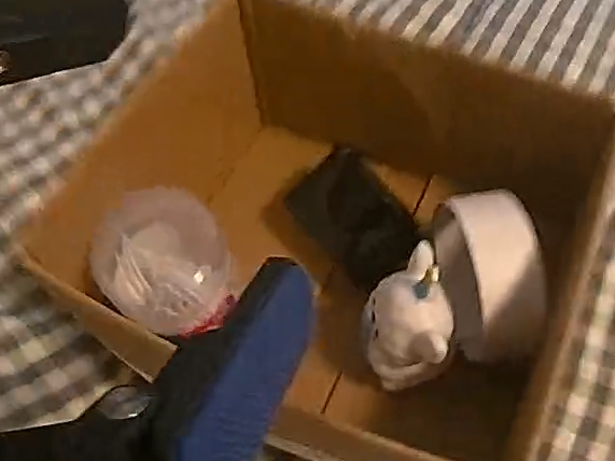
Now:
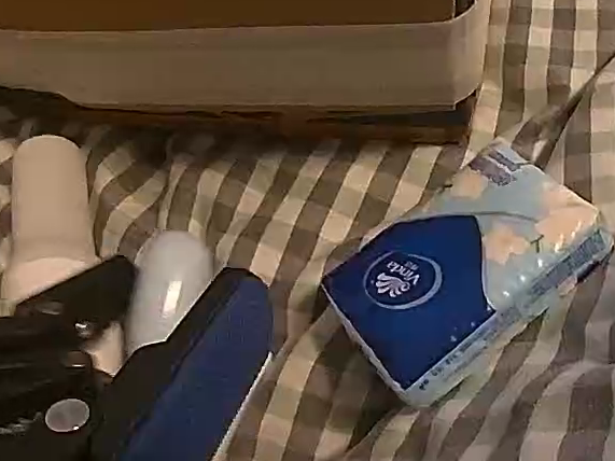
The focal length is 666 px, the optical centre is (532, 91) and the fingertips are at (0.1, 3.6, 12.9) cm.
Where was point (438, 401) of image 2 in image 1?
out of view
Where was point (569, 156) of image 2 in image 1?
out of view
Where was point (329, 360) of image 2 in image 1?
out of view
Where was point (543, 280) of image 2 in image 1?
out of view
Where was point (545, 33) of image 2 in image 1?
[571, 438]
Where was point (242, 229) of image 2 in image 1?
out of view
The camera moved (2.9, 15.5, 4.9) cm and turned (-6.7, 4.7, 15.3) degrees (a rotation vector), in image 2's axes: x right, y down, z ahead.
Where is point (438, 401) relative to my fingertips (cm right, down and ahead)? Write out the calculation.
Same point in image 1: out of view, so can't triangulate
Estimated depth ≈ 16.2 cm
Right of the camera ≈ -2.5 cm
Down from the camera ≈ 8.2 cm
Offset = (right, down, depth) - fingertips = (-2.5, 8.2, 16.2) - (0.1, 3.6, 12.9) = (-2.6, 4.6, 3.3) cm
Between the fingers? no
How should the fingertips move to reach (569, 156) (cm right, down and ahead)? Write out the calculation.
Same point in image 1: out of view, so can't triangulate
Estimated depth ≈ 22.2 cm
Right of the camera = (x - centre x) · depth / focal length = (569 - 532) · 22.2 / 666 = 1.2 cm
Down from the camera = (y - centre y) · depth / focal length = (156 - 91) · 22.2 / 666 = 2.2 cm
Offset = (right, down, depth) - fingertips = (1.2, 2.2, 22.2) - (0.1, 3.6, 12.9) = (1.1, -1.4, 9.3) cm
Between the fingers? no
